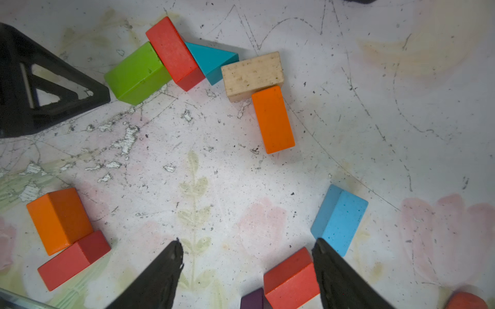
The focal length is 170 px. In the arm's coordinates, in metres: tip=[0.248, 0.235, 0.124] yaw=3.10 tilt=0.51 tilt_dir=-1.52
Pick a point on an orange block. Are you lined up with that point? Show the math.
Orange block: pixel (57, 213)
Where the gripper would land: (250, 201)
Error right in the image ≈ -0.212 m
Error up in the image ≈ -0.011 m
Image right, in the arm's axes = (cos(yaw), sin(yaw)) = (cos(3.10), sin(3.10)) = (-0.999, 0.042)
Image up, in the arm's axes = (-sin(yaw), cos(yaw)) = (-0.042, -0.999)
Move = error right × image right + error up × image up = -0.212 × (-0.999, 0.042) + (-0.011) × (-0.042, -0.999) = (0.212, 0.002) m
Goal = tip + move = (0.248, 0.235) + (0.212, 0.002) = (0.460, 0.237) m
Distance to move = √(0.212² + 0.002²) = 0.212 m
Lined up (within 0.02 m)? 0.212 ≥ 0.02, so no
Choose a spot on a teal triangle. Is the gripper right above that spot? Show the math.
Teal triangle: pixel (210, 58)
Where the gripper would land: (250, 201)
Error right in the image ≈ -0.041 m
Error up in the image ≈ 0.141 m
Image right, in the arm's axes = (cos(yaw), sin(yaw)) = (cos(3.10), sin(3.10)) = (-0.999, 0.042)
Image up, in the arm's axes = (-sin(yaw), cos(yaw)) = (-0.042, -0.999)
Move = error right × image right + error up × image up = -0.041 × (-0.999, 0.042) + 0.141 × (-0.042, -0.999) = (0.035, -0.143) m
Goal = tip + move = (0.248, 0.235) + (0.035, -0.143) = (0.283, 0.092) m
Distance to move = √(0.035² + (-0.143)²) = 0.147 m
Lined up (within 0.02 m)? 0.147 ≥ 0.02, so no
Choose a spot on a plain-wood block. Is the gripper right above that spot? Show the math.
Plain-wood block: pixel (255, 74)
Where the gripper would land: (250, 201)
Error right in the image ≈ 0.005 m
Error up in the image ≈ 0.126 m
Image right, in the arm's axes = (cos(yaw), sin(yaw)) = (cos(3.10), sin(3.10)) = (-0.999, 0.042)
Image up, in the arm's axes = (-sin(yaw), cos(yaw)) = (-0.042, -0.999)
Move = error right × image right + error up × image up = 0.005 × (-0.999, 0.042) + 0.126 × (-0.042, -0.999) = (-0.010, -0.126) m
Goal = tip + move = (0.248, 0.235) + (-0.010, -0.126) = (0.238, 0.109) m
Distance to move = √((-0.010)² + (-0.126)²) = 0.126 m
Lined up (within 0.02 m)? 0.126 ≥ 0.02, so no
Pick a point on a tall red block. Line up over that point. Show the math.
Tall red block: pixel (165, 40)
Where the gripper would land: (250, 201)
Error right in the image ≈ -0.087 m
Error up in the image ≈ 0.161 m
Image right, in the arm's axes = (cos(yaw), sin(yaw)) = (cos(3.10), sin(3.10)) = (-0.999, 0.042)
Image up, in the arm's axes = (-sin(yaw), cos(yaw)) = (-0.042, -0.999)
Move = error right × image right + error up × image up = -0.087 × (-0.999, 0.042) + 0.161 × (-0.042, -0.999) = (0.080, -0.164) m
Goal = tip + move = (0.248, 0.235) + (0.080, -0.164) = (0.328, 0.071) m
Distance to move = √(0.080² + (-0.164)²) = 0.182 m
Lined up before the move (within 0.02 m)? 0.182 ≥ 0.02, so no
